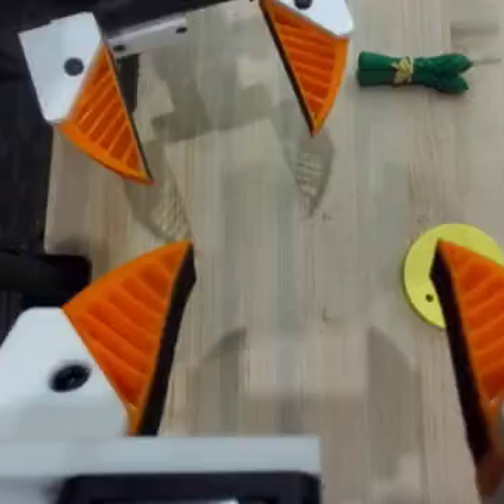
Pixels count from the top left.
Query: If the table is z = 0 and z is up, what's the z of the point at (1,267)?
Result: It's 11 cm up.
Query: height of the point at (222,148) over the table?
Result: Its height is 0 cm.
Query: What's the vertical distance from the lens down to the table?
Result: The camera is at 43 cm.
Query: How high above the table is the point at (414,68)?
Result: Its height is 2 cm.
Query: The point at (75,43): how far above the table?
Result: It's 18 cm up.
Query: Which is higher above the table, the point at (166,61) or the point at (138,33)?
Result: It's the point at (138,33).
